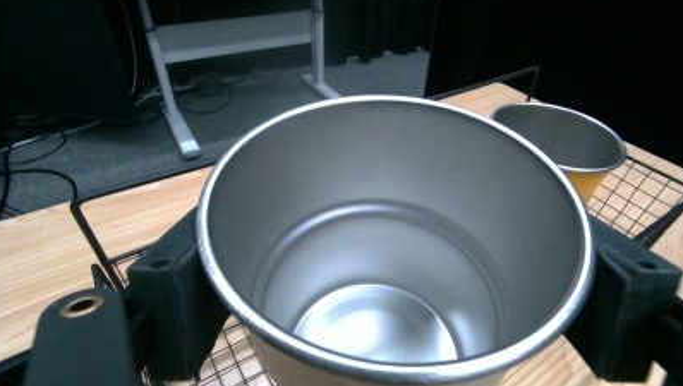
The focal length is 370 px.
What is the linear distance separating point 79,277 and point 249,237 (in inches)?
10.49

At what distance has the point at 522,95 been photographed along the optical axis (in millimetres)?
556

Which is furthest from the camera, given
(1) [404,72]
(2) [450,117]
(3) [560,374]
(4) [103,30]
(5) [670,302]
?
(1) [404,72]

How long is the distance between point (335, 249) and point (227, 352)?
6.15 inches

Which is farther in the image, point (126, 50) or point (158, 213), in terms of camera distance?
point (126, 50)

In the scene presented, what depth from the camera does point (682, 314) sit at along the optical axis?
0.062 metres

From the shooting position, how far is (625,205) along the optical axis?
36.6 centimetres

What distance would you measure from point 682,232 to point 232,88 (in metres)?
1.911

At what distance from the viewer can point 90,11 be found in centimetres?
117.1

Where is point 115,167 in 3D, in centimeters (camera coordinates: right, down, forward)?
(-85.6, -9.8, 141.5)

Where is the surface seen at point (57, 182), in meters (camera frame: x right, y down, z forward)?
(-1.013, -0.037, 1.329)

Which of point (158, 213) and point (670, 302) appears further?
point (158, 213)

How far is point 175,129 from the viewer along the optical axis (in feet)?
5.104

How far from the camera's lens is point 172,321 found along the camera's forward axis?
0.066 meters

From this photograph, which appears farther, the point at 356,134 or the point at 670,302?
the point at 356,134

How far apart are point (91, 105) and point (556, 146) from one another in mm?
1609

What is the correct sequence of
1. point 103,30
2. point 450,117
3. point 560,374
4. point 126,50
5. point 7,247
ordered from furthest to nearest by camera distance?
point 126,50 → point 103,30 → point 7,247 → point 560,374 → point 450,117

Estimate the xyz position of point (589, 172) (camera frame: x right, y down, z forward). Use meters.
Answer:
(0.146, -0.012, 0.217)

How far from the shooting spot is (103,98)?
1380mm

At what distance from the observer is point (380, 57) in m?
2.360

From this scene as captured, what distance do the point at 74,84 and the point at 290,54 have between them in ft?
3.621

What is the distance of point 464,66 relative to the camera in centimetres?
132.3
